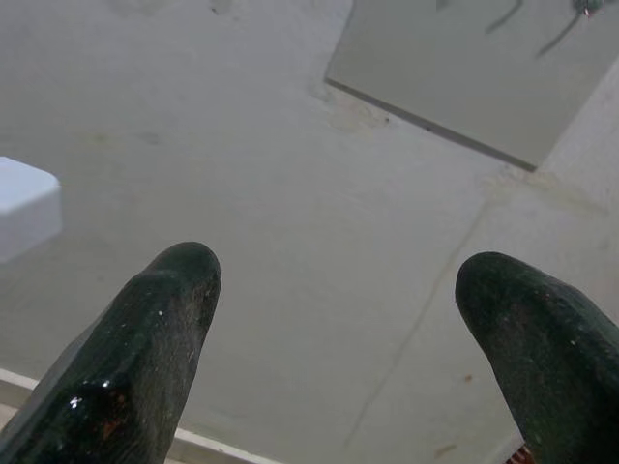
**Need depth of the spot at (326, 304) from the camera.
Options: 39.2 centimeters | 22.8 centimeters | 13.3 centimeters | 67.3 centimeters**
67.3 centimeters

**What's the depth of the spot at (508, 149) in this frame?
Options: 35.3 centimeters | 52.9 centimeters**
52.9 centimeters

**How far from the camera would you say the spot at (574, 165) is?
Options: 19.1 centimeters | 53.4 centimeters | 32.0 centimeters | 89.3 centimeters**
53.4 centimeters

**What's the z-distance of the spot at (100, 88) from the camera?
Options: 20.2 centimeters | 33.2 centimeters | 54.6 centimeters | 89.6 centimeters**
54.6 centimeters

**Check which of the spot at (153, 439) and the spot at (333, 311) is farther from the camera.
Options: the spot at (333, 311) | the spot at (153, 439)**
the spot at (333, 311)

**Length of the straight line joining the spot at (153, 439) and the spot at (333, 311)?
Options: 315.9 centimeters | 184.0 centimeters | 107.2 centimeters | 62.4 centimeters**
62.4 centimeters

